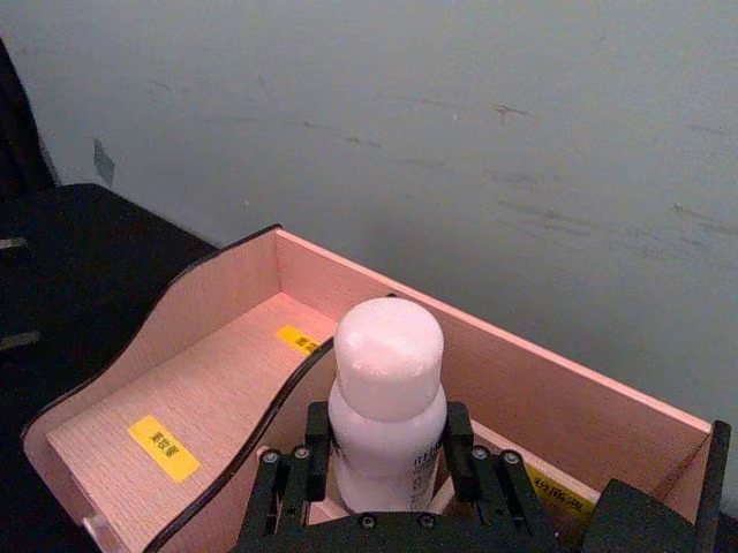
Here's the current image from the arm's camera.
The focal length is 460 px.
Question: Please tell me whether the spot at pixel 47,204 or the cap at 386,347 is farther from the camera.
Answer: The spot at pixel 47,204

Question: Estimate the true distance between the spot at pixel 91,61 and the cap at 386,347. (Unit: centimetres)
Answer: 63.0 centimetres

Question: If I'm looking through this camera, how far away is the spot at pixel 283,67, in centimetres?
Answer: 37.2 centimetres

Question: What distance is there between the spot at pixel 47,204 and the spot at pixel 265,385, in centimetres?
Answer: 59.6 centimetres

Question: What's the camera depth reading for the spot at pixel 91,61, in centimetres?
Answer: 56.6 centimetres

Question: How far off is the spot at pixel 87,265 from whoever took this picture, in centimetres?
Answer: 53.3 centimetres

